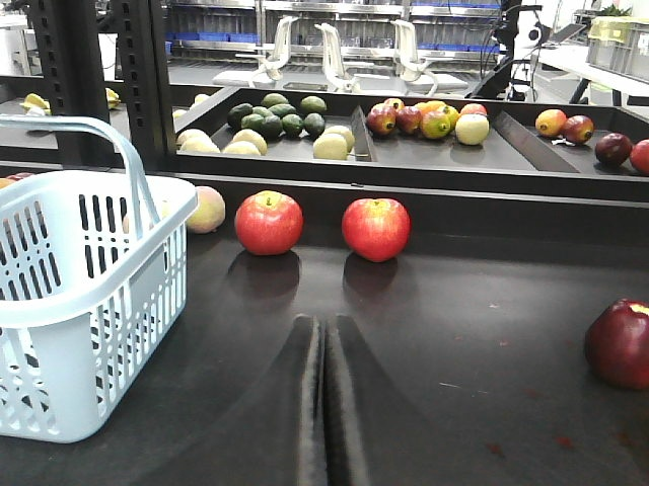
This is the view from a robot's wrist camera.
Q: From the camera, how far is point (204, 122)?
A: Maybe 49.0 in.
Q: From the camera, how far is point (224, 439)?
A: Maybe 2.7 in.
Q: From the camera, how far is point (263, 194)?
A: Maybe 28.7 in.
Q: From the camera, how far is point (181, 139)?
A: Maybe 40.6 in.
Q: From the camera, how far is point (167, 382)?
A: Maybe 19.2 in.
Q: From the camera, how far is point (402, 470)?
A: Maybe 2.4 in.
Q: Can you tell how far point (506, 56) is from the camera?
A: Its depth is about 89.4 in.
